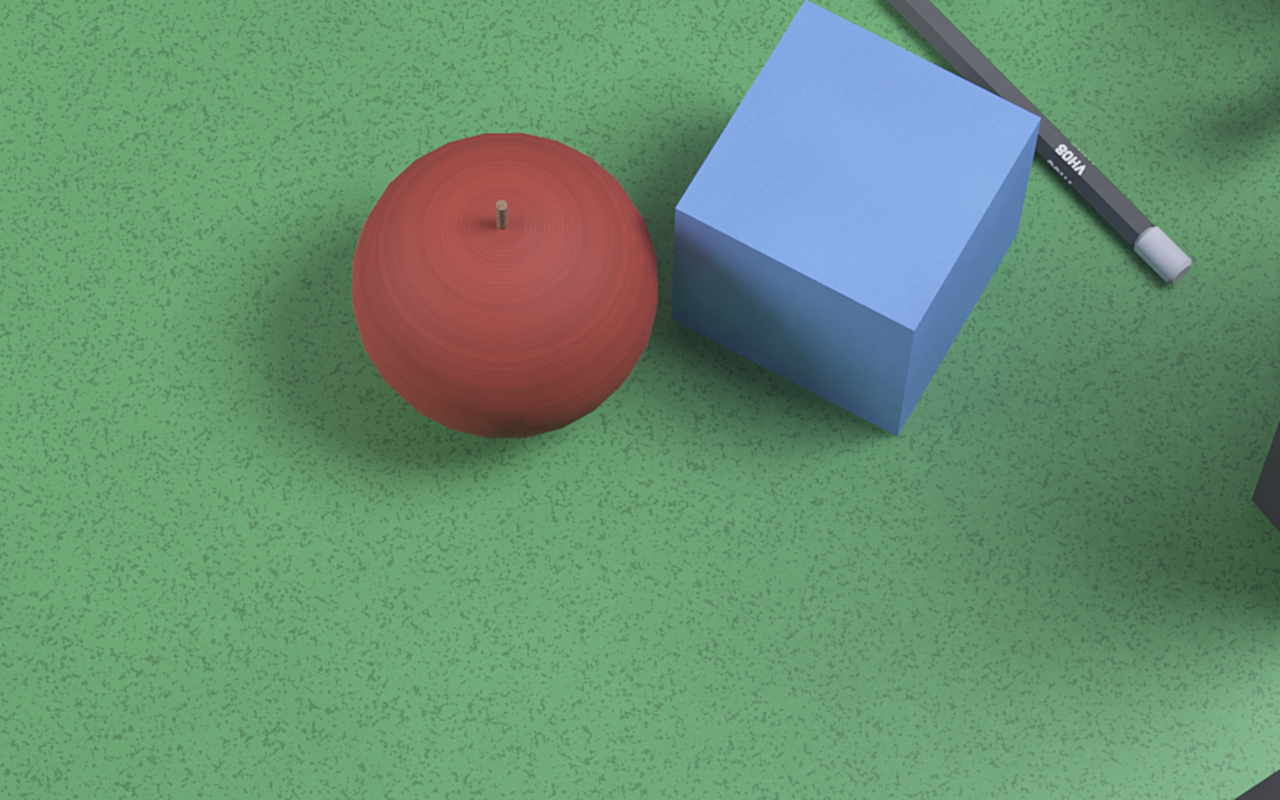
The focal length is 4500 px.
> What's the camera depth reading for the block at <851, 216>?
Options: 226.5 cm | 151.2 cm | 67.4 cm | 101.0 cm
101.0 cm
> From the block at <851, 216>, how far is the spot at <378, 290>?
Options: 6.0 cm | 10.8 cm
10.8 cm
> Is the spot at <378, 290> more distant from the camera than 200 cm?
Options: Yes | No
No
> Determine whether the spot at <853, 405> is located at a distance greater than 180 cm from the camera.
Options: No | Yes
No
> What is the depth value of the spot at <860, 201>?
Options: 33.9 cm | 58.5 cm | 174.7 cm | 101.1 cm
101.1 cm
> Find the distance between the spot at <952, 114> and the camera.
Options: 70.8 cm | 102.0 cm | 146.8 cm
102.0 cm
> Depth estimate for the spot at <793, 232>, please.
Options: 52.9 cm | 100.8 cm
100.8 cm
